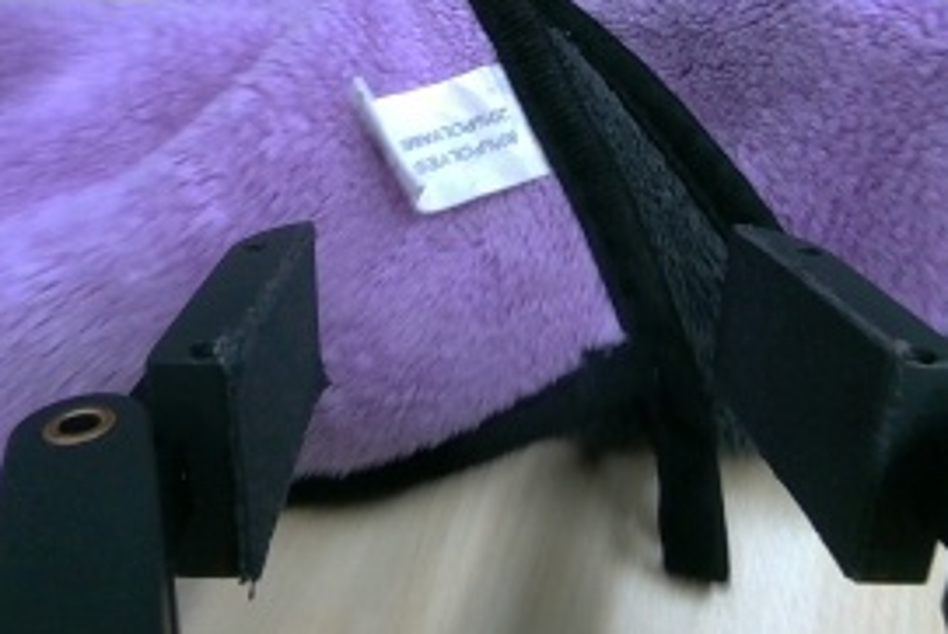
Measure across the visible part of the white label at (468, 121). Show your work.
Physical span ≈ 2.6 cm
Edges: (382, 151), (518, 104)
Span in pixels = sqrt((518 - 382)^2 + (151 - 104)^2) = 144 px
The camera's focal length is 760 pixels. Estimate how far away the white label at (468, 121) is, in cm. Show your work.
Depth = focal length * physical span / span in pixels = 760 * 2.6 / 144 = 13.7 cm
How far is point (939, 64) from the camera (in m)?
0.14
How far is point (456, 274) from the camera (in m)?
0.13
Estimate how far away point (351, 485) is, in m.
0.13
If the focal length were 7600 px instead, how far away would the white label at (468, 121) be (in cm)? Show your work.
Depth = focal length * physical span / span in pixels = 7600 * 2.6 / 144 = 137.2 cm
